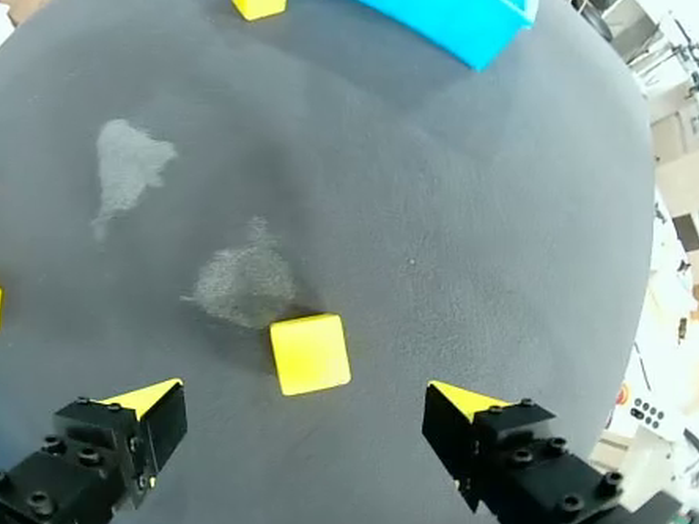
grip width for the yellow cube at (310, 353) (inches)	1.1
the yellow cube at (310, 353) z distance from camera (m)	0.132
